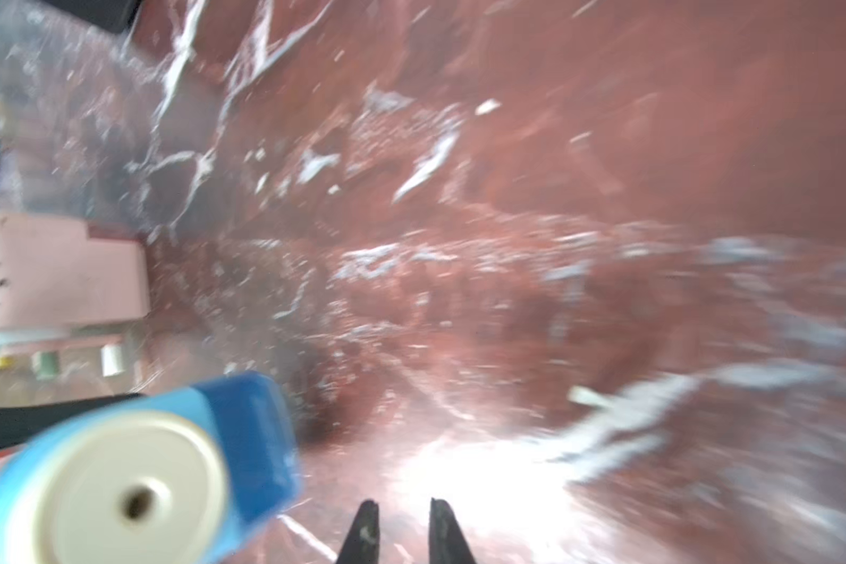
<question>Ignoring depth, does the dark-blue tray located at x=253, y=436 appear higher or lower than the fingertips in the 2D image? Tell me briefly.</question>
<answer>The dark-blue tray located at x=253, y=436 is higher in the 2D image.</answer>
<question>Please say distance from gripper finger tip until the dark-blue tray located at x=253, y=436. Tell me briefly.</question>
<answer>roughly 3.0in</answer>
